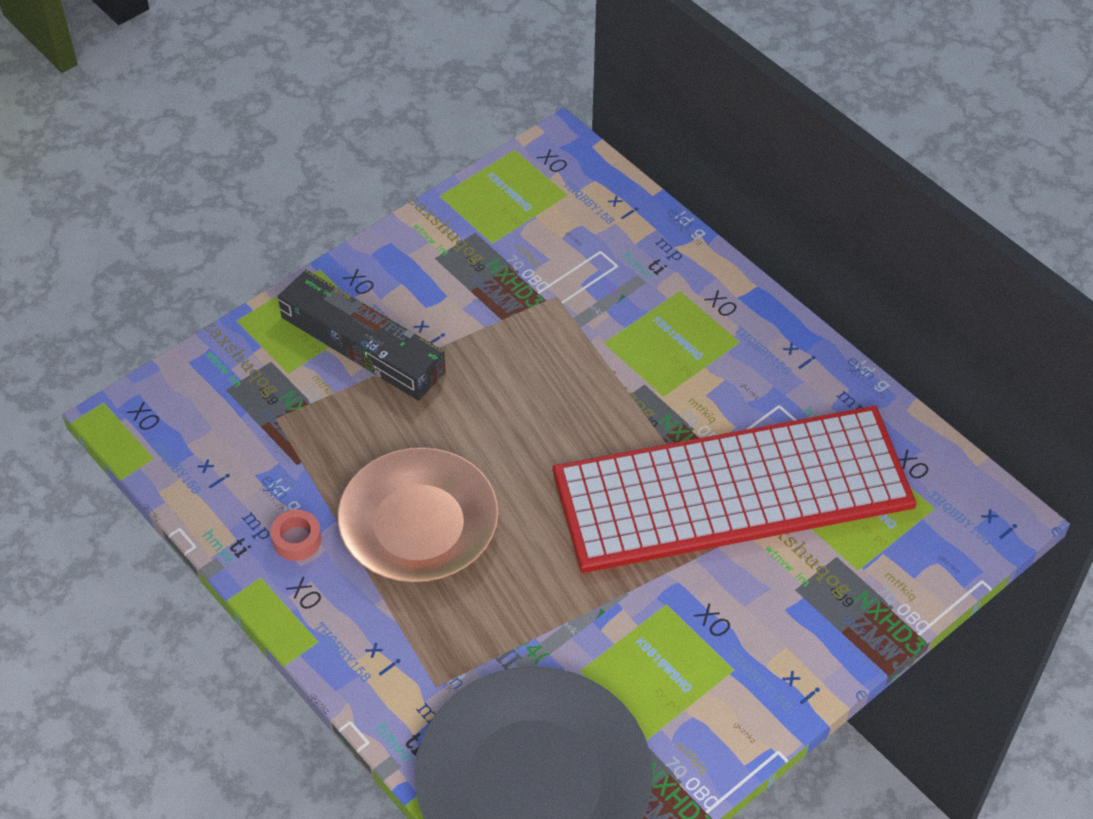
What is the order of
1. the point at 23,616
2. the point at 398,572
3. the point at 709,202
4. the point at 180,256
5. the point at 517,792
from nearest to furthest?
the point at 517,792
the point at 398,572
the point at 709,202
the point at 23,616
the point at 180,256

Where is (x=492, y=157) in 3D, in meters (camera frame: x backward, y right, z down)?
(-2.261, -0.065, -0.302)

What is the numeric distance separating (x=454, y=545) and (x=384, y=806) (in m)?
0.88

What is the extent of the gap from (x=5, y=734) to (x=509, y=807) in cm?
124.8

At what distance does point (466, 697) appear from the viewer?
1810 mm

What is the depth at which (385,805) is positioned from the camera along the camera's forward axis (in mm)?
2684

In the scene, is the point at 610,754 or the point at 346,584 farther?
the point at 346,584

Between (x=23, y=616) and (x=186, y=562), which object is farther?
(x=23, y=616)

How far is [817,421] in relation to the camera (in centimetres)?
200.9

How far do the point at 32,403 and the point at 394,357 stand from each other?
1.27 m

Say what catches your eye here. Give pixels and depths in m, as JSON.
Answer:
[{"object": "box", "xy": [362, 334], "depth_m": 2.048}, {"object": "keyboard", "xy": [730, 488], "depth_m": 1.958}]

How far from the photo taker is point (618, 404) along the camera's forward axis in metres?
2.04

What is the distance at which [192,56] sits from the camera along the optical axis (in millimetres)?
3592

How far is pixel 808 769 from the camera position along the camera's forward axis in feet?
8.92

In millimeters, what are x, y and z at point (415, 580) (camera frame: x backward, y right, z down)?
(-1887, -131, 171)

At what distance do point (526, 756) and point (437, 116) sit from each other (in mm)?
1929

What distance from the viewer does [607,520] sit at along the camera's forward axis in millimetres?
1936

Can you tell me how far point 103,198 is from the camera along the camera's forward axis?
3.38 m
